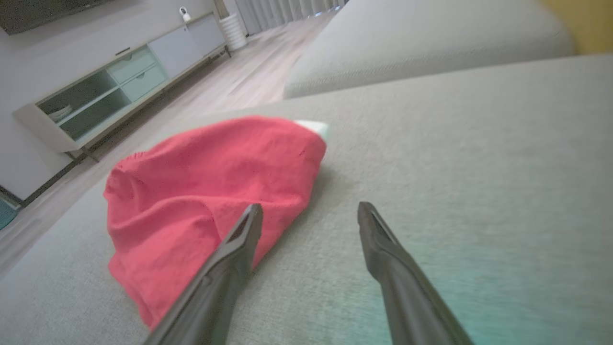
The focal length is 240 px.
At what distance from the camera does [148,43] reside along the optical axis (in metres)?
1.935

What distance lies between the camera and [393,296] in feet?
0.222

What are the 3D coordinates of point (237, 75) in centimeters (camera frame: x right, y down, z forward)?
(-61.8, -103.3, 209.3)

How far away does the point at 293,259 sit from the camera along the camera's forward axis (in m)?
0.155

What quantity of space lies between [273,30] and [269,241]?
3.879m

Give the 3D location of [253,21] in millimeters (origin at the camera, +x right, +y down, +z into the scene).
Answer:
(-809, -2547, 3482)

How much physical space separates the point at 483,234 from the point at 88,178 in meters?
2.079

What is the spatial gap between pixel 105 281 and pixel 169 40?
8.611ft

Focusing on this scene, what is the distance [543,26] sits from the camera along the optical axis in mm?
369

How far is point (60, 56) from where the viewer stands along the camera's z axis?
1658 millimetres

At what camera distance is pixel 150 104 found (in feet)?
7.937

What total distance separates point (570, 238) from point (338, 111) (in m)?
0.228

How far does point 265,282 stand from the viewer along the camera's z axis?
0.498ft

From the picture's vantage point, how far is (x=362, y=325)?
118 millimetres

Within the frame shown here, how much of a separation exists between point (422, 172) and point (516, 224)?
62mm

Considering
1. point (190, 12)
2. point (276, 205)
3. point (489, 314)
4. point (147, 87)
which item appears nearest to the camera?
point (489, 314)

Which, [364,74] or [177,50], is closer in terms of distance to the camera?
[364,74]

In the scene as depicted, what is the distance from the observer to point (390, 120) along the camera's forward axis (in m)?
0.227

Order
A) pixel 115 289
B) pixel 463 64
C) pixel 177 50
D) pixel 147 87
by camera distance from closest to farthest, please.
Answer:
1. pixel 115 289
2. pixel 463 64
3. pixel 147 87
4. pixel 177 50

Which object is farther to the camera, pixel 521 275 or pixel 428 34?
pixel 428 34

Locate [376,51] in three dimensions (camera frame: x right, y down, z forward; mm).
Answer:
(139, -281, 469)

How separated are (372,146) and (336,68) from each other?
36.5 centimetres

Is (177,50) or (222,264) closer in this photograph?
(222,264)
